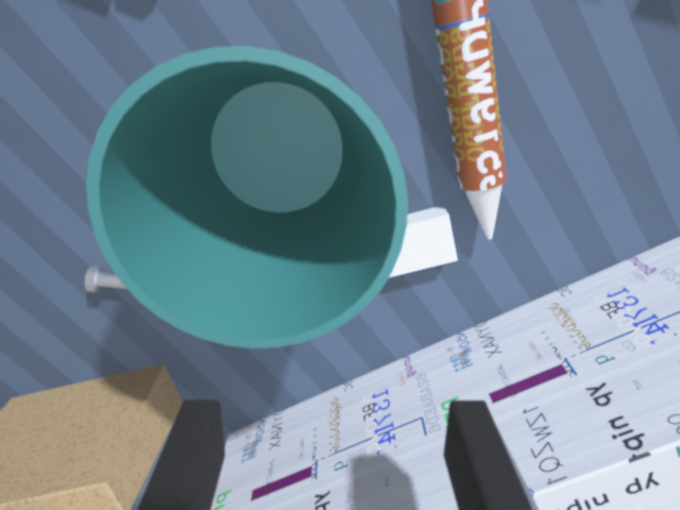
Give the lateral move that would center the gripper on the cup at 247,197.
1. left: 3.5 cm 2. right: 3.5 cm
1. left: 3.5 cm
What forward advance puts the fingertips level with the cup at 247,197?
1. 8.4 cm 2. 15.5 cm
1. 8.4 cm
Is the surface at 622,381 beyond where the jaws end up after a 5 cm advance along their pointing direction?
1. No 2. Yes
1. No
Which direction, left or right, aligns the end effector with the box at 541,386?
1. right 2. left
1. right
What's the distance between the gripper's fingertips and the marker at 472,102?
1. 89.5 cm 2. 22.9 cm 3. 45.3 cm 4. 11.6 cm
4. 11.6 cm
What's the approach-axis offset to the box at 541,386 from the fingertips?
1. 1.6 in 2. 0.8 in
1. 1.6 in
